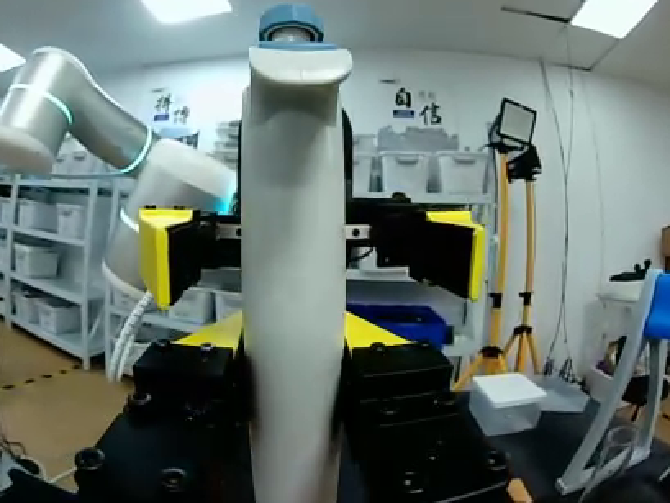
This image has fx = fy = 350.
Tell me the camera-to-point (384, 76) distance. 7.7 ft
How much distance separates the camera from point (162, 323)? 6.3 ft
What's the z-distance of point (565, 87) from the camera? 7.3 ft
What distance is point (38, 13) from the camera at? 4.8 ft
